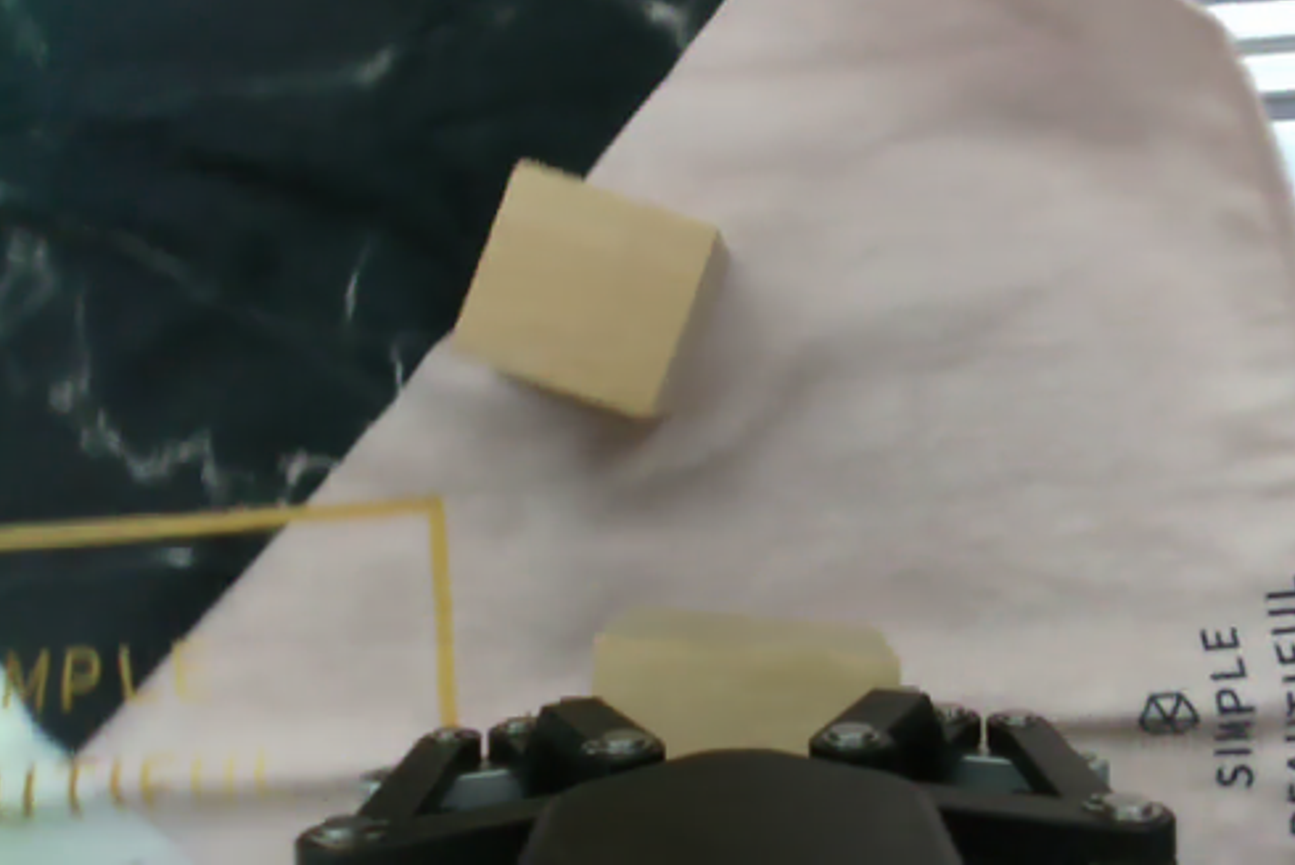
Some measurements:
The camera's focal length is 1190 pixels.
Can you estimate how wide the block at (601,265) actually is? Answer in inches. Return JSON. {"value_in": 2.5}
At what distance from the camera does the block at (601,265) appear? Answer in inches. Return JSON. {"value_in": 13.1}
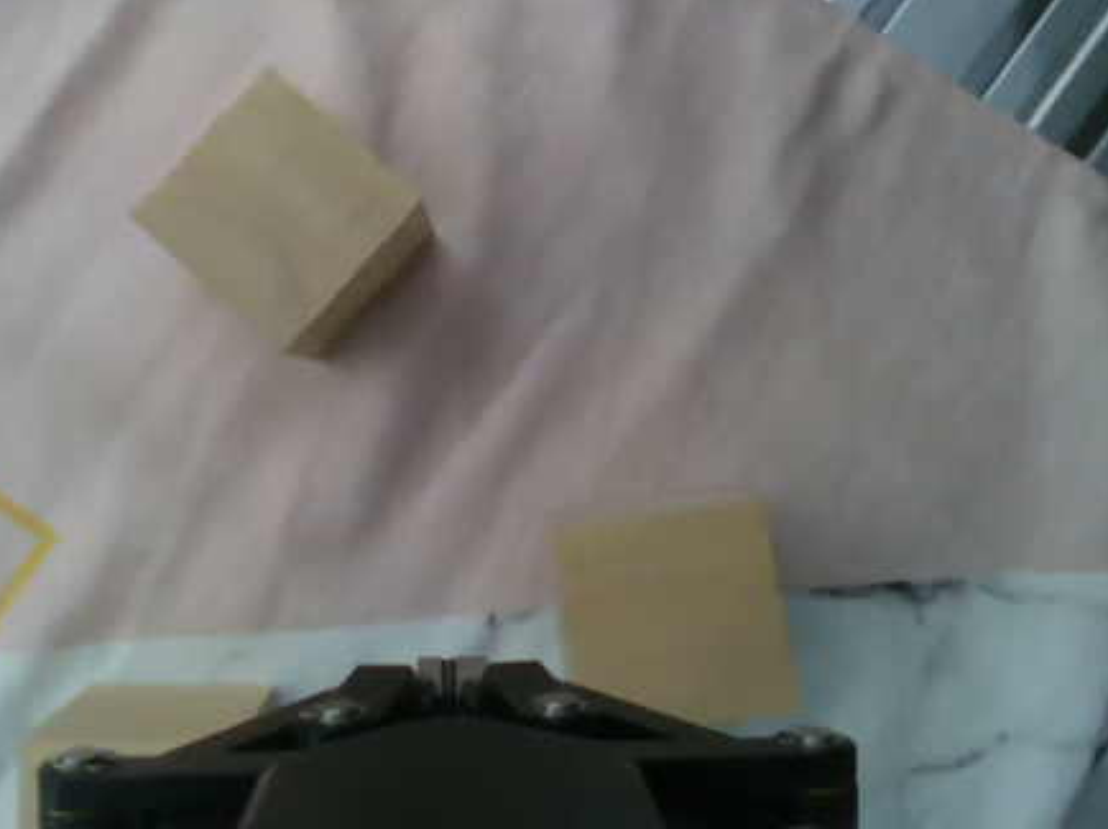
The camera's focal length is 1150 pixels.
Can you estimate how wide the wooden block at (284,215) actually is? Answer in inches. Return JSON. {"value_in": 2.7}
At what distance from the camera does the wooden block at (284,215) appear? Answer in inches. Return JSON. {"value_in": 12.8}
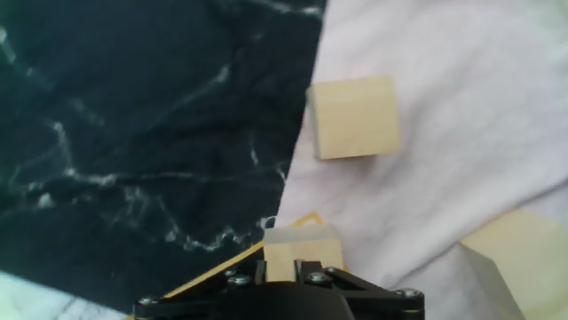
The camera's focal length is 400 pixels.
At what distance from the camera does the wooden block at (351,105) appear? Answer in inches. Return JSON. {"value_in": 11.8}
